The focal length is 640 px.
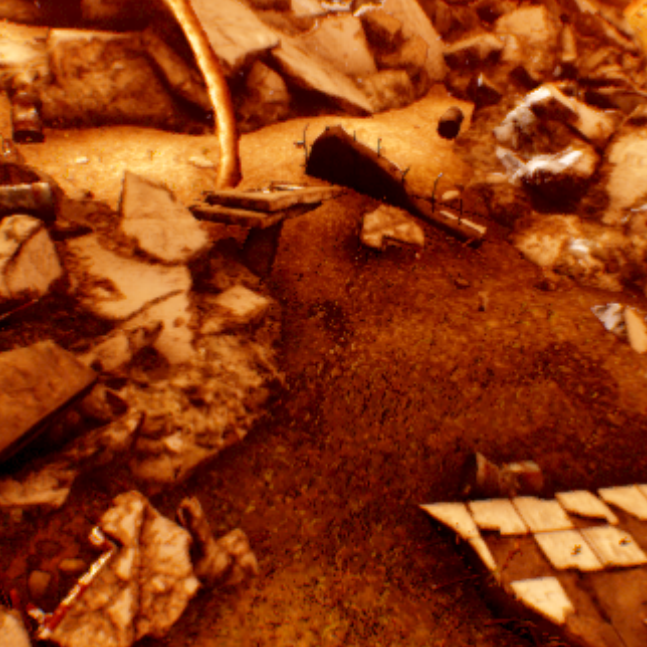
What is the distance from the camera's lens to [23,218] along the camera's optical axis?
765 cm

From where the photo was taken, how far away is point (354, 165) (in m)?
11.6

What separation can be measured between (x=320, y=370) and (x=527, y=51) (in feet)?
47.4

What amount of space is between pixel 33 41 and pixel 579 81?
1417 centimetres

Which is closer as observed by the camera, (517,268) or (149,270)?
(149,270)

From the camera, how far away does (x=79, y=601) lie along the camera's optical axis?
519 centimetres

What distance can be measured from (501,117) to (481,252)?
5197mm

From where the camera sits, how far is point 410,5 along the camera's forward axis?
18300 millimetres

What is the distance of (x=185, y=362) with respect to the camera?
8287 mm

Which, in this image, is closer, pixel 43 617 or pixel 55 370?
pixel 43 617

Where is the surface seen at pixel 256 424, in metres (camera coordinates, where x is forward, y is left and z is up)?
(8.35, 0.81, -1.24)

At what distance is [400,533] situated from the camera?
7.41 metres

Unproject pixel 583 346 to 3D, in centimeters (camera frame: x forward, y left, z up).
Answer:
(991, -413, -33)

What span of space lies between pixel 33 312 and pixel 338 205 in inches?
222

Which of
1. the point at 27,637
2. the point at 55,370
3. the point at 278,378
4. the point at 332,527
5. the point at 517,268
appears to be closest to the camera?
the point at 27,637

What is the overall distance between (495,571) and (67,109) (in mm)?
11688

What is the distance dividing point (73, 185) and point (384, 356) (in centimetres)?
657

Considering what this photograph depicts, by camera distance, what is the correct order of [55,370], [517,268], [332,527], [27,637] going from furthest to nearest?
1. [517,268]
2. [332,527]
3. [55,370]
4. [27,637]

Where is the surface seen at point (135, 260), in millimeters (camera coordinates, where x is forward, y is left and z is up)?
(8939, 2519, 905)

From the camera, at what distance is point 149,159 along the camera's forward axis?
12.5m

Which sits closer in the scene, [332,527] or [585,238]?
[332,527]

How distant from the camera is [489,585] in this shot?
656cm

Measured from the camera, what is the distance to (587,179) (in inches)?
504
